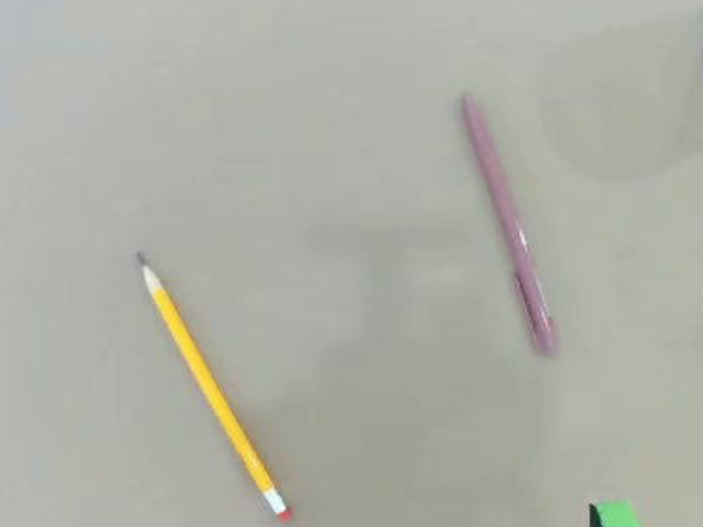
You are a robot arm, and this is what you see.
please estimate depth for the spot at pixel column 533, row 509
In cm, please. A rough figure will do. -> Approx. 33 cm
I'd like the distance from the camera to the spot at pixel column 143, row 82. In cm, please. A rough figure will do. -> Approx. 36 cm
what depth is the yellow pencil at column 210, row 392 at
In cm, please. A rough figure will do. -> Approx. 34 cm
